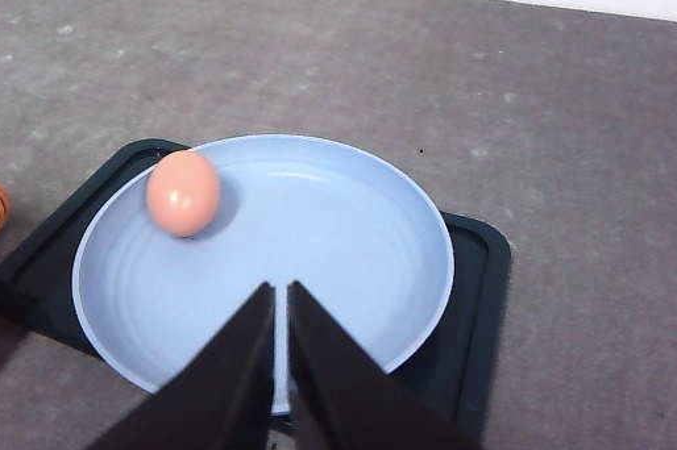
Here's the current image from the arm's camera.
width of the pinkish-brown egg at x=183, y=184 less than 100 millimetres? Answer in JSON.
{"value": true}

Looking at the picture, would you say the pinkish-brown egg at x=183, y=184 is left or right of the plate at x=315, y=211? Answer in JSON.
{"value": "left"}

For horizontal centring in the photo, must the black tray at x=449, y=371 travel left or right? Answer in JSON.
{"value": "left"}

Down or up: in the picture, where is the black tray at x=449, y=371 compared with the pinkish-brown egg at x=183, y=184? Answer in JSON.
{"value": "down"}

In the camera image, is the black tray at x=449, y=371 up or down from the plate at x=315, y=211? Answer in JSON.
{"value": "down"}

